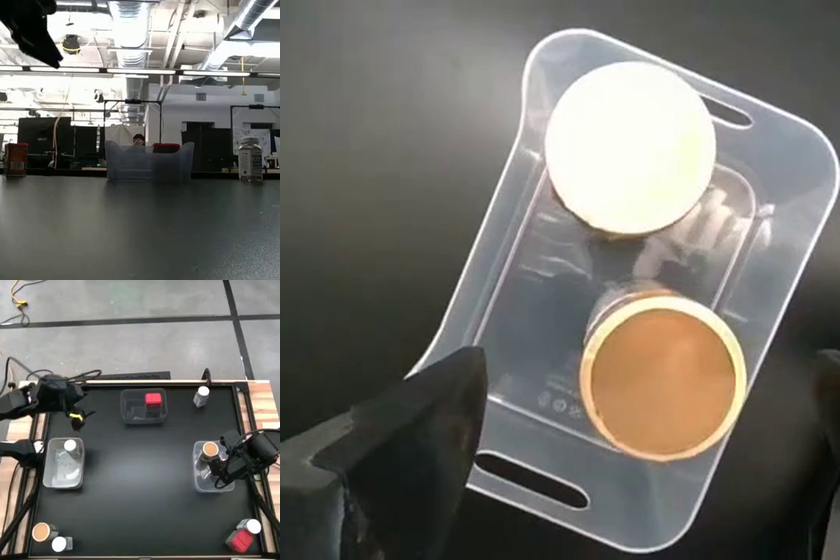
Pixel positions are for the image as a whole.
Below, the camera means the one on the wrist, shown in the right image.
Measure the width of the tan-lidded jar near column 663, row 377 from the image. Report lengths in millimeters. Format: JSON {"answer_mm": 57}
How far does the tan-lidded jar near column 663, row 377 lie from the point of view of this shot? Report lengths in millimeters. Format: JSON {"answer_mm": 171}
